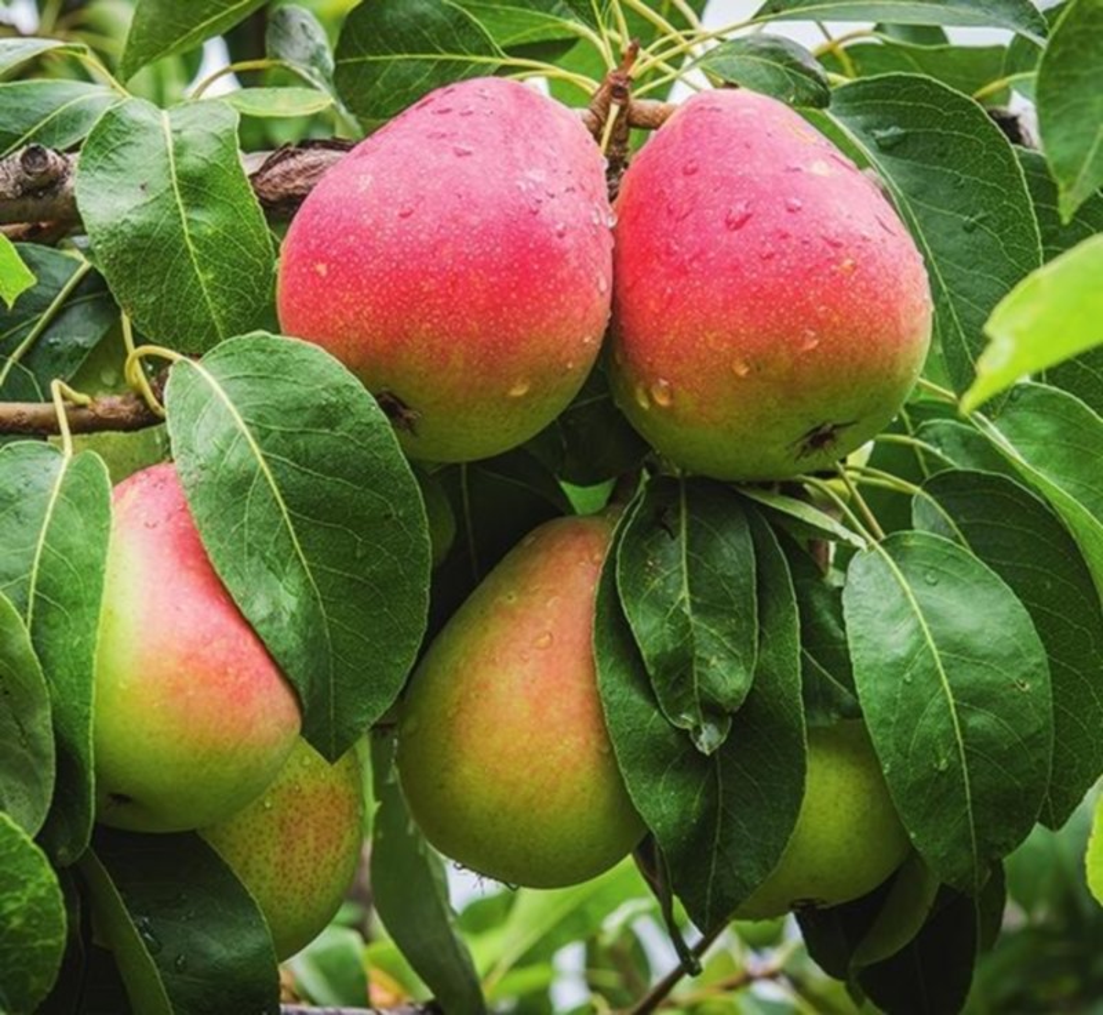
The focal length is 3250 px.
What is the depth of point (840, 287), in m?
0.719
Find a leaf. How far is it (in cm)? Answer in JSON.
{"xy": [727, 784], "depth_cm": 74.2}
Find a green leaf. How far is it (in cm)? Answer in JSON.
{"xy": [306, 520], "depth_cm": 71.0}
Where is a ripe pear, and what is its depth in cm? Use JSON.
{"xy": [760, 293], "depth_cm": 71.9}
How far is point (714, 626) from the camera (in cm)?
74.4
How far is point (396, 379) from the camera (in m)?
0.717
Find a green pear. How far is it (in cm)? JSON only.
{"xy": [521, 723], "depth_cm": 74.4}
